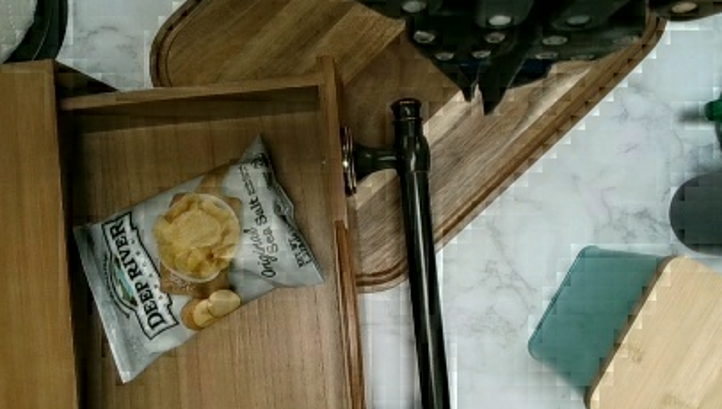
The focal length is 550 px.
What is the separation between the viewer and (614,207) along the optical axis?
48.1 cm

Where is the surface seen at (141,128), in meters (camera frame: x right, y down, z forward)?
(-0.188, -0.065, 0.475)

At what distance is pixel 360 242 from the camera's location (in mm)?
478

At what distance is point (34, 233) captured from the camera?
1.215 ft

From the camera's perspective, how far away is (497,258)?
48.7cm

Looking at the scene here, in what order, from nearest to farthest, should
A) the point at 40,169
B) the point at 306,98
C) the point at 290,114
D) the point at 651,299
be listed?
the point at 651,299
the point at 40,169
the point at 306,98
the point at 290,114

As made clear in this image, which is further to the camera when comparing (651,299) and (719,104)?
(719,104)

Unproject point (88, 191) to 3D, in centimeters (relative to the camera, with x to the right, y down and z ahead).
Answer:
(-23.4, -1.2, 47.8)

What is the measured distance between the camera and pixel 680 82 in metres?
0.48

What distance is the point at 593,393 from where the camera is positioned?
0.34m

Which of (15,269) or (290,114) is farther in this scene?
(290,114)

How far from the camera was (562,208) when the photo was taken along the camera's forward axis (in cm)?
48.3

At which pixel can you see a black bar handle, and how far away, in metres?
[418, 255], 0.406 metres

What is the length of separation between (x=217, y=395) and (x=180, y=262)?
0.12 m

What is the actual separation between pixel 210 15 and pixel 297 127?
0.471 ft

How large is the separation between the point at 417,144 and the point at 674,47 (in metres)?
0.26

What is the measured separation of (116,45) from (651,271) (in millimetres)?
489

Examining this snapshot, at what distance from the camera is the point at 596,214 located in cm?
48.2
